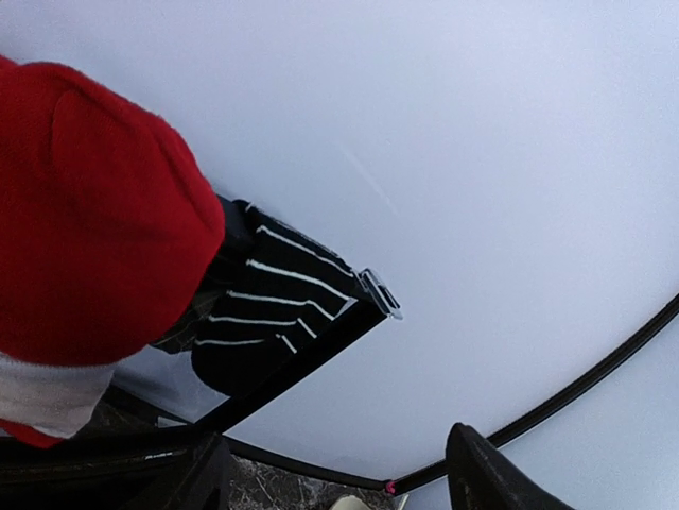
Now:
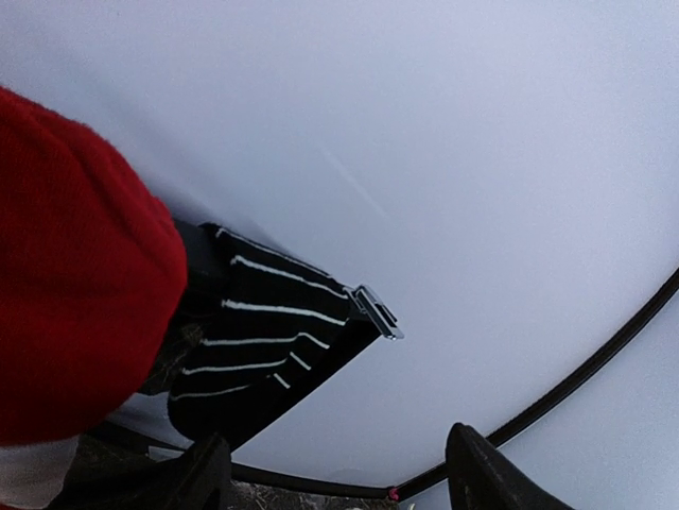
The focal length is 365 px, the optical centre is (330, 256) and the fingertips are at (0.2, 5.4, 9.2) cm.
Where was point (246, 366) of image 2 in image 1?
[261, 322]
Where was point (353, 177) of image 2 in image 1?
[364, 169]
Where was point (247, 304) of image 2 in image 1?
[267, 266]
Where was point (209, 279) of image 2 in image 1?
[239, 241]
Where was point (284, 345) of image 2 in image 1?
[295, 308]
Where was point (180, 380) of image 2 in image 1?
[206, 327]
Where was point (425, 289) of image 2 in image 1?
[428, 279]
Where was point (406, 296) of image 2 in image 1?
[409, 285]
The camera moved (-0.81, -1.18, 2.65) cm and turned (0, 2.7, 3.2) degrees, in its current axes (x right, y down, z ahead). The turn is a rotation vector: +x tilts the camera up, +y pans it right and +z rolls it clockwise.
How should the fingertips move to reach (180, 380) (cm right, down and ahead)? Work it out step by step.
Same point in image 1: (206, 327)
Lens distortion: too large to triangulate
Depth ≈ 9.8 cm
Right of the camera ≈ -4.4 cm
Down from the camera ≈ 3.7 cm
Offset = (right, down, depth) - fingertips = (-4.4, 3.7, 9.8) - (0.2, 5.4, 9.2) = (-4.6, -1.7, 0.6) cm
Between the fingers? maybe
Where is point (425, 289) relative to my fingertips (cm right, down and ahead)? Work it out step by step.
Same point in image 1: (428, 279)
Lens distortion: small
Corrected for the turn = (428, 279) rotated by (0, -2.7, -3.2) degrees = (411, 274)
Shift in y = 274 - 289 = -15 px
Pixels from centre = 274 - 256 = 18 px
Depth = (focal length · move down - pixels from centre · move ahead) / shift = (365 · (-1.18) - 18 · 2.65) / (-15) = (-430.7 - 47.7) / (-15) = -478.4 / (-15) = 31.9 cm
Right of the camera ≈ 8.6 cm
Down from the camera ≈ 3.0 cm
Offset = (right, down, depth) - fingertips = (8.6, 3.0, 31.9) - (0.2, 5.4, 9.2) = (8.4, -2.4, 22.7) cm
Between the fingers? no
